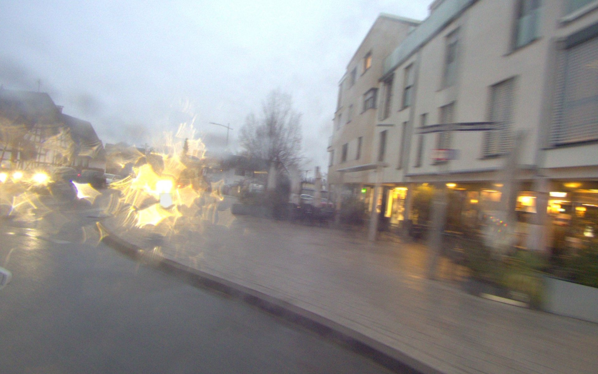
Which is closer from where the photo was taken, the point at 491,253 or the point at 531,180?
the point at 491,253

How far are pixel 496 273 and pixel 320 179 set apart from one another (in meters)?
12.1

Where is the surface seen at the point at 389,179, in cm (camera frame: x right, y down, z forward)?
(512, -86, 1771)

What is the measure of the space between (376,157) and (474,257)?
15.0 metres

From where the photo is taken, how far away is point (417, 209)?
53.8ft

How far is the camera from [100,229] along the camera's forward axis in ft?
26.8

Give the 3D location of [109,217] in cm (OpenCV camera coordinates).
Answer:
(-721, 79, 1161)

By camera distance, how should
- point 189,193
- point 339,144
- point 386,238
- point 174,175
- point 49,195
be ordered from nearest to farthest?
point 386,238 < point 49,195 < point 339,144 < point 189,193 < point 174,175

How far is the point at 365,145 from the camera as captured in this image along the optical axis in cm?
2077

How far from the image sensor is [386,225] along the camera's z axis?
12.5 m

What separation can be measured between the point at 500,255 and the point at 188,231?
7.50 metres

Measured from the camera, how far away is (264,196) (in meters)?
16.5

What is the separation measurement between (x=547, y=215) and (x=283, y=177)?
16.1 m

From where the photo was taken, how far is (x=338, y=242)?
33.1ft

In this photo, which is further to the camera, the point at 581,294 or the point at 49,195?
the point at 49,195

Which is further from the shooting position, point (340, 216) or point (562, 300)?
point (340, 216)

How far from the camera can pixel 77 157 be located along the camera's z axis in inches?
1699

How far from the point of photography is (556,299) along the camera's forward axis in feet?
16.8

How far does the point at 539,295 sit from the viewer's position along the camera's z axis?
17.1 ft

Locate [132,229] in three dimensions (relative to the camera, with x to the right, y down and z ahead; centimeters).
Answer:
(-456, 90, 836)

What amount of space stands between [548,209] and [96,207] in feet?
55.9

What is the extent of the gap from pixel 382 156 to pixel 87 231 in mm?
16239

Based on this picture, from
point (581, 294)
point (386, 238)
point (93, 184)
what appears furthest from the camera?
point (93, 184)
